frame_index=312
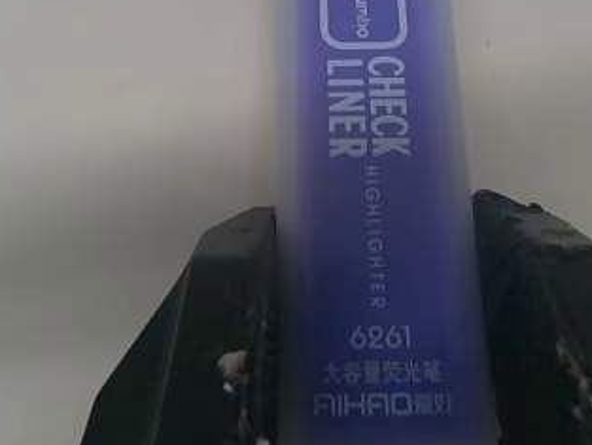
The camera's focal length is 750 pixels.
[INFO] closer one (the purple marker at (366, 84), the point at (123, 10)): the purple marker at (366, 84)
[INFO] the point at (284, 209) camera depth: 9 cm
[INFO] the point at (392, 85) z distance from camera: 9 cm
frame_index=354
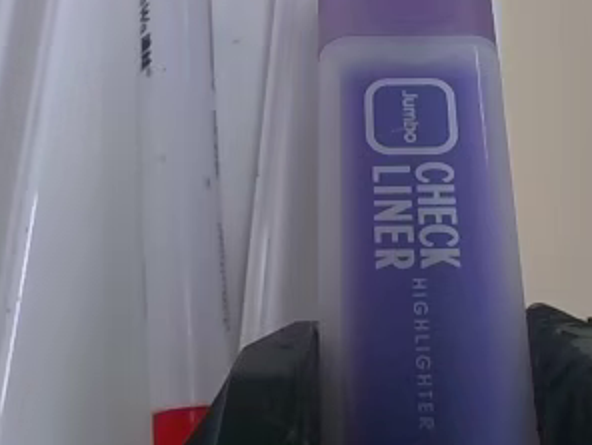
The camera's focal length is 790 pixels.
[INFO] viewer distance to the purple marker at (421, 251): 9 cm
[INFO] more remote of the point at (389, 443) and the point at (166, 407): the point at (166, 407)
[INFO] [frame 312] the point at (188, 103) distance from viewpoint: 12 cm
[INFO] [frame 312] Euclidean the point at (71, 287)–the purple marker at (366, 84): 5 cm
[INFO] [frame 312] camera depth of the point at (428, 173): 9 cm
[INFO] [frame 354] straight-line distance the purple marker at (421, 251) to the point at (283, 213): 6 cm
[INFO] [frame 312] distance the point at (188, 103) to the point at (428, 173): 5 cm
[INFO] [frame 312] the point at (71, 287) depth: 11 cm
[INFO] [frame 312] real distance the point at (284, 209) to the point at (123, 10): 6 cm
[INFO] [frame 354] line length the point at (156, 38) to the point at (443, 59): 7 cm
